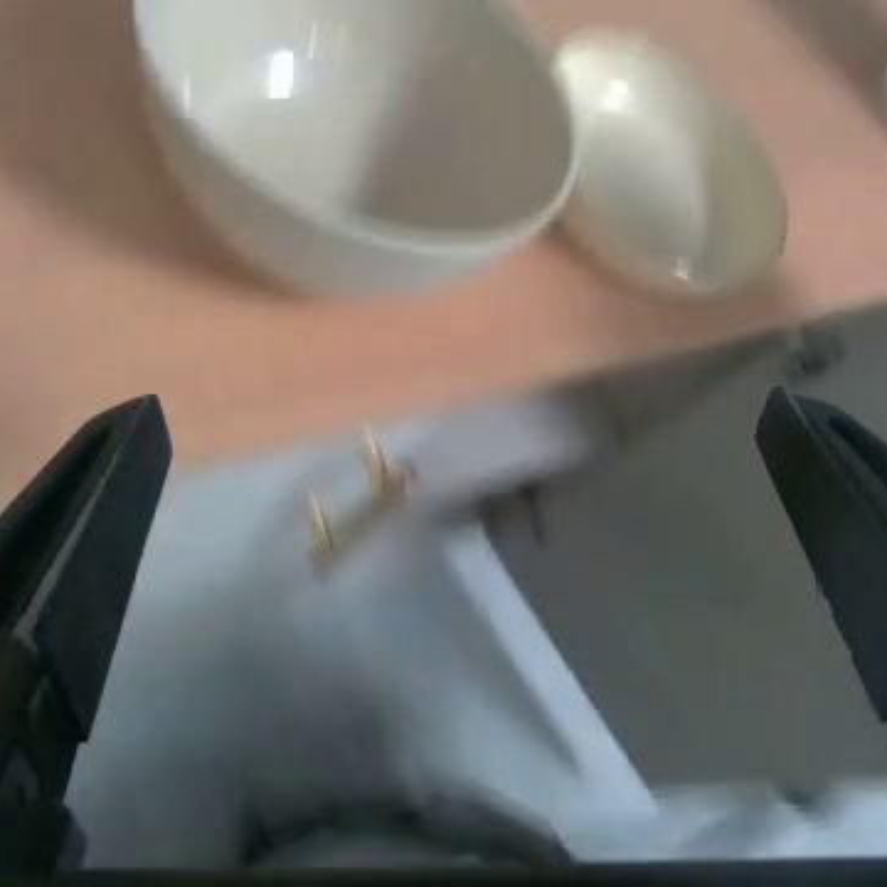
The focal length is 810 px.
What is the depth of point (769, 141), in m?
0.466
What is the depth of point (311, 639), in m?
1.013
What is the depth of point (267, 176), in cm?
28.7
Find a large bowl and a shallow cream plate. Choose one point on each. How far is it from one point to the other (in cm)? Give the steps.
Large bowl: at (365, 114), depth ≈ 30.8 cm
Shallow cream plate: at (676, 213), depth ≈ 38.8 cm
Offset across the image ≈ 14.6 cm
Depth offset = 38.8 − 30.8 = 8.0 cm
Straight-line distance = √(offset across the image² + depth offset²) = √(14.6² + 8.0²) = 16.6 cm
